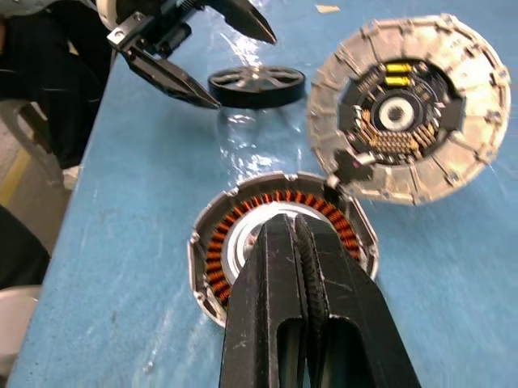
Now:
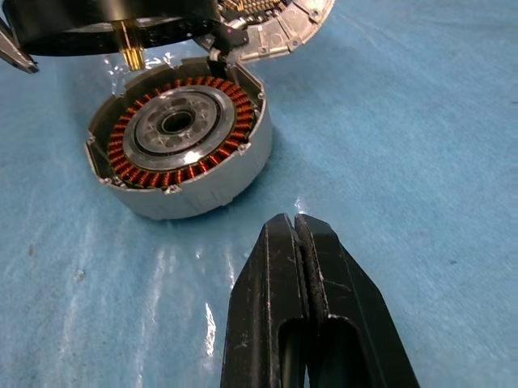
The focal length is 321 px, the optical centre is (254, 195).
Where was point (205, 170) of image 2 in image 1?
hidden
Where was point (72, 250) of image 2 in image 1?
[148, 334]
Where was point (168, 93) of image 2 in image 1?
[277, 204]
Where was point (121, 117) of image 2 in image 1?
[225, 216]
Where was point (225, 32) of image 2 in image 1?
[349, 163]
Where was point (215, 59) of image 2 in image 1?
[332, 186]
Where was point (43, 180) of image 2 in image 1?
[139, 243]
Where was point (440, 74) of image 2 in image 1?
out of view
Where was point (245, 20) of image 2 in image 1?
[375, 157]
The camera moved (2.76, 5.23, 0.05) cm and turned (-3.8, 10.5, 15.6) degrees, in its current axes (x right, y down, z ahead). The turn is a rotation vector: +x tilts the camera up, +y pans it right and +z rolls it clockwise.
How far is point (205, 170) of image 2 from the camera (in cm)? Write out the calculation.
In image 1: hidden, so can't triangulate
Depth by eye ≈ 14.2 cm
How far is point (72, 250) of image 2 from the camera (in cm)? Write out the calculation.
In image 1: (148, 334)
Lens distortion: small
With the camera's turn undone = (148, 334) rotated by (3.8, -10.5, -15.6) degrees = (125, 350)
Parallax in y = 350 - 250 = 100 px
Pixels from centre = 350 - 195 = 155 px
Depth = (focal length * move down - pixels from centre * move ahead) / parallax = (321 * 5.23 - 155 * 0.05) / 100 = (1678.83 - 7.75) / 100 = 1671.08 / 100 = 16.7 cm
